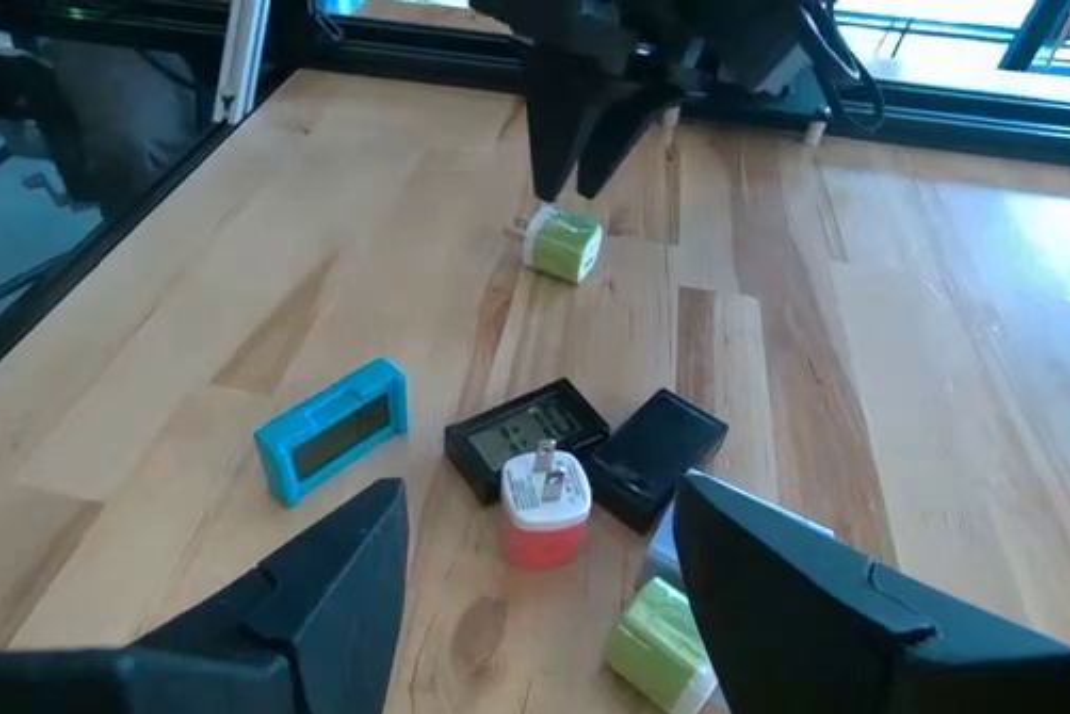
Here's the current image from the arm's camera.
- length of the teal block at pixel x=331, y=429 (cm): 6.5
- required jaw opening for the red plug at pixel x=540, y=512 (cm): 3.1
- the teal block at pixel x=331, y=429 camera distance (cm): 27.1
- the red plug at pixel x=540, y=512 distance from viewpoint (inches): 9.4
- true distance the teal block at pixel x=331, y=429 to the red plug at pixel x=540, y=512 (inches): 3.5
